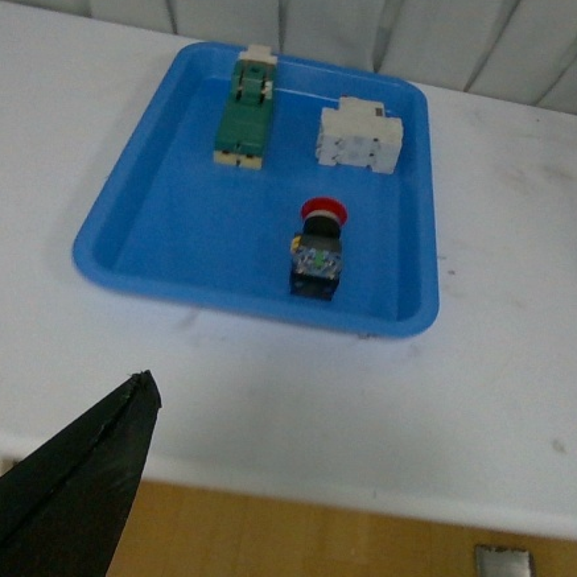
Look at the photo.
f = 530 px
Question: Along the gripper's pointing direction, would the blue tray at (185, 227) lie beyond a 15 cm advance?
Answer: yes

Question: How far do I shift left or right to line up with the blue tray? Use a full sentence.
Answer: Centering the tool tip on the blue tray calls for a sideways translation of 11.3 cm left.

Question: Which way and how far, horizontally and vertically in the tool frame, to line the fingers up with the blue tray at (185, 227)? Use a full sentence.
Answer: To center the blue tray at (185, 227) on the tool axis, the gripper moves 11.3 cm left and 11.6 cm down.

